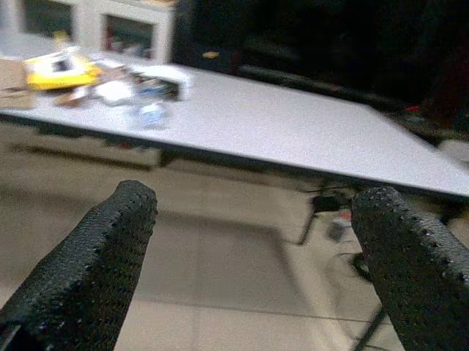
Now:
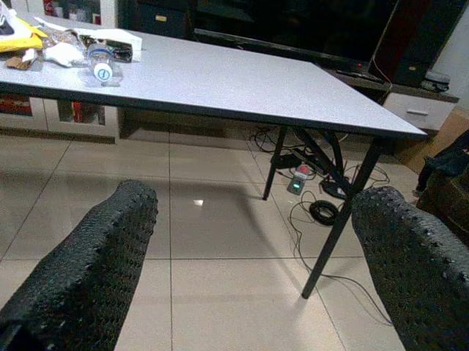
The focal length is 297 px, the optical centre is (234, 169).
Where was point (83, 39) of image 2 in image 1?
[133, 76]
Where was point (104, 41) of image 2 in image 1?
[154, 79]
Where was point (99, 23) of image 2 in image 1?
[150, 58]
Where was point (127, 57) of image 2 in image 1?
[175, 96]
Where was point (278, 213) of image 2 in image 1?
[315, 263]
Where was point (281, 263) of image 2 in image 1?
[317, 324]
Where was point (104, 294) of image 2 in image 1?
on the gripper
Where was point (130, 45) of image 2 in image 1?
[178, 84]
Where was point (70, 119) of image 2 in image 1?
[112, 146]
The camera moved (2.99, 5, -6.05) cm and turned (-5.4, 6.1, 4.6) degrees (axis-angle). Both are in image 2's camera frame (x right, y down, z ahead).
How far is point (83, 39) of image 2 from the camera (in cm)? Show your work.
Same point in image 1: (133, 76)
Lens distortion: small
Corrected for the turn = (133, 76) rotated by (5.4, -6.1, -4.6) degrees = (83, 50)
Parallax in y = 50 − 39 = 11 px
Pixels from centre = 50 − 169 = -119 px
Depth = (focal length × move down − pixels from centre × move ahead) ÷ parallax = (297 × 5 − (-119) × (-6.05)) ÷ 11 = (1485 − 719.95) ÷ 11 = 765.05 ÷ 11 = 69.5 cm
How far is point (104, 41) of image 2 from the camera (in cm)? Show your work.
Same point in image 1: (154, 79)
Lens distortion: small
Corrected for the turn = (154, 79) rotated by (5.4, -6.1, -4.6) degrees = (107, 52)
Parallax in y = 52 − 41 = 11 px
Pixels from centre = 52 − 169 = -117 px
Depth = (focal length × move down − pixels from centre × move ahead) ÷ parallax = (297 × 5 − (-117) × (-6.05)) ÷ 11 = (1485 − 707.85) ÷ 11 = 777.15 ÷ 11 = 70.6 cm
